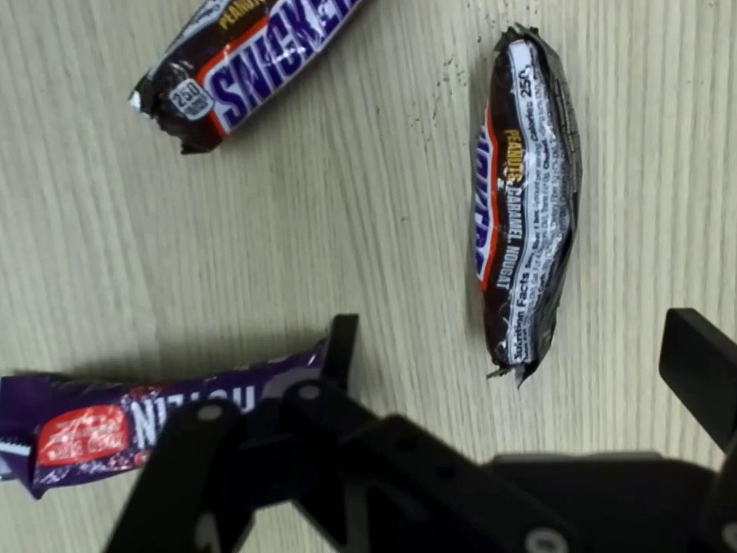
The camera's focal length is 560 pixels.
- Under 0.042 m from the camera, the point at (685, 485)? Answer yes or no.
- No
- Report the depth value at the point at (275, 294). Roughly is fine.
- 0.23 m
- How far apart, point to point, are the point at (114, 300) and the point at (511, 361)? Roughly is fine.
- 0.16 m
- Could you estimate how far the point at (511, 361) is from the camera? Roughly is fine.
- 0.21 m
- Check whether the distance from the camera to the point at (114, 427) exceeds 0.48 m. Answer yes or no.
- No
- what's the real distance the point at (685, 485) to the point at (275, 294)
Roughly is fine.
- 0.17 m
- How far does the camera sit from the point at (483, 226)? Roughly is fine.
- 0.21 m
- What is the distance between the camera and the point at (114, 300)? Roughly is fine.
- 0.24 m
